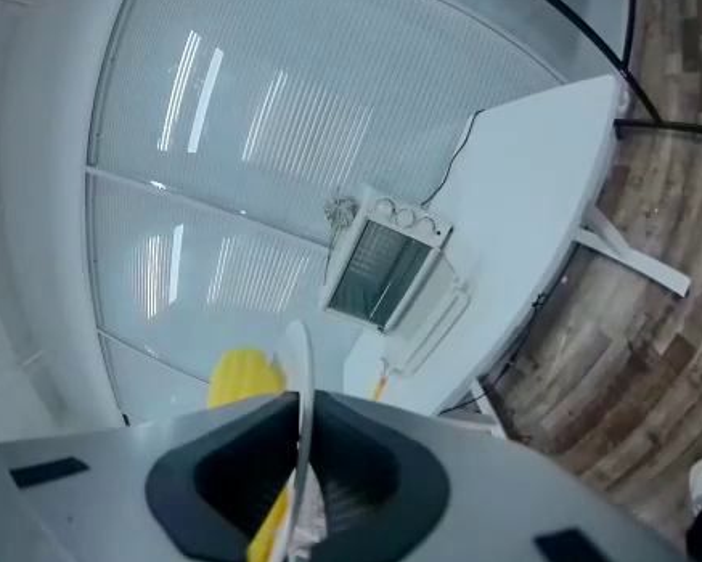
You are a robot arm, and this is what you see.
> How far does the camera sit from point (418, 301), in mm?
The depth is 744 mm.
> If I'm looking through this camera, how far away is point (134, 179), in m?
Maybe 0.789 m.
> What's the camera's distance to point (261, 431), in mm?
I'd estimate 71 mm.
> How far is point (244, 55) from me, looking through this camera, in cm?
It's 63.9 cm away.
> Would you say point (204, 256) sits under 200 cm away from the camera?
yes
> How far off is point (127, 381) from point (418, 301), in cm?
The distance is about 225.6 cm.
